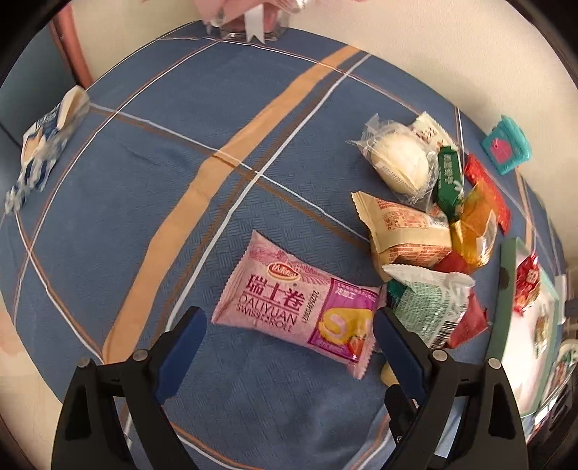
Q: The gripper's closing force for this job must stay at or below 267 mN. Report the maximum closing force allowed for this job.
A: The maximum closing force allowed is 267 mN.
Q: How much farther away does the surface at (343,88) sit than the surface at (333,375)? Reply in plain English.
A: It's 0.083 m deeper.
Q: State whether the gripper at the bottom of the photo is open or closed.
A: The gripper is open.
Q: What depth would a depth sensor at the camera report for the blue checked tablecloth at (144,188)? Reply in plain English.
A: Depth: 0.160 m.
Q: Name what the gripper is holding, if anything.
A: Nothing
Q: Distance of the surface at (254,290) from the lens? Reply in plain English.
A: Roughly 0.122 m.
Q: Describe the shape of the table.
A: Round
